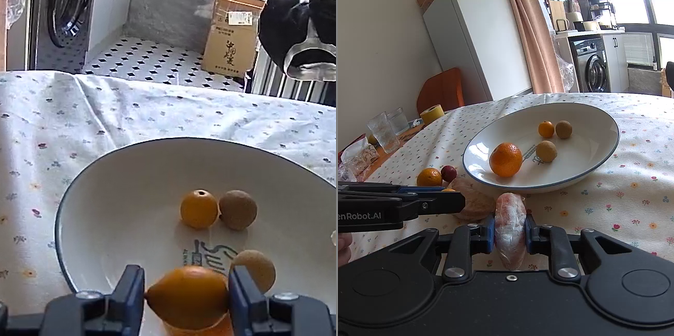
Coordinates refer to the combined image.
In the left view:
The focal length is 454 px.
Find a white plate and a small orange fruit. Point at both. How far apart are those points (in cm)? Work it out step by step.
White plate: at (96, 188), depth ≈ 28.0 cm
Small orange fruit: at (198, 208), depth ≈ 30.0 cm
Difference in the image plane ≈ 6.5 cm
Depth difference = 30.0 − 28.0 = 2.0 cm
Distance = √(difference in the image plane² + depth difference²) = √(6.5² + 2.0²) = 6.8 cm
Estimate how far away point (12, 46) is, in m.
1.483
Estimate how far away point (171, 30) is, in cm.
274.7
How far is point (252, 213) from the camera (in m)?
0.309
